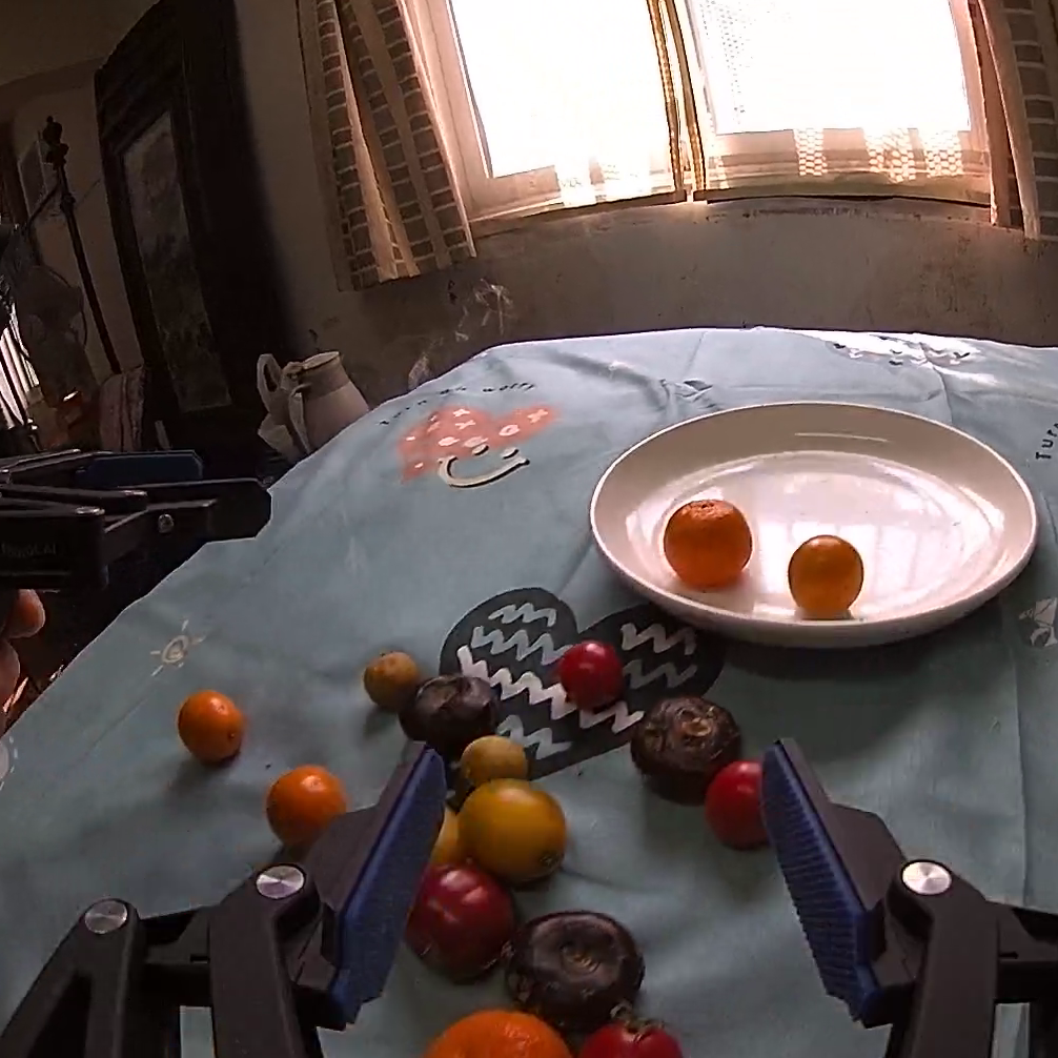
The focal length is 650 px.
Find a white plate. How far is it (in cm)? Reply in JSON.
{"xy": [1021, 525], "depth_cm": 29.5}
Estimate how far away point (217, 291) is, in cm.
128.5
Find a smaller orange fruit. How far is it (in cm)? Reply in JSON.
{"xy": [823, 575], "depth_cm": 28.1}
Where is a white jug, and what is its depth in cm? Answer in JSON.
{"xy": [327, 393], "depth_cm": 105.0}
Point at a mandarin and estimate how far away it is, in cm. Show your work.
Pixel: (708, 541)
Edges: (662, 545), (753, 545)
Apparent span = 753 - 662 = 91 px
Real span ≈ 4.6 cm
Depth = focal length · real span / apparent span = 650 · 4.6 / 91 = 32.9 cm
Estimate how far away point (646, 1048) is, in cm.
14.4
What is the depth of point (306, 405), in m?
1.055
